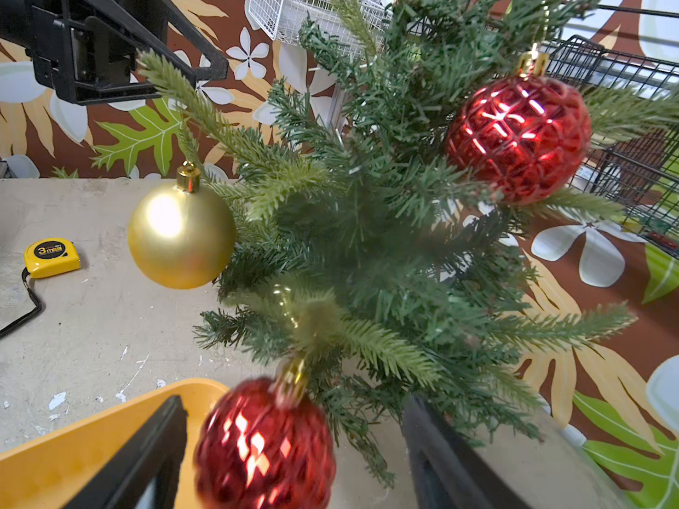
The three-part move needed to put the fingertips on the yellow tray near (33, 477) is 21 cm left, 18 cm down and 7 cm forward.
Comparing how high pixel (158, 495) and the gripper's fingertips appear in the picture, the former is lower.
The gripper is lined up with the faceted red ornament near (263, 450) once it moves 1 cm left and 1 cm down.
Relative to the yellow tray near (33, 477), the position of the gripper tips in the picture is higher.
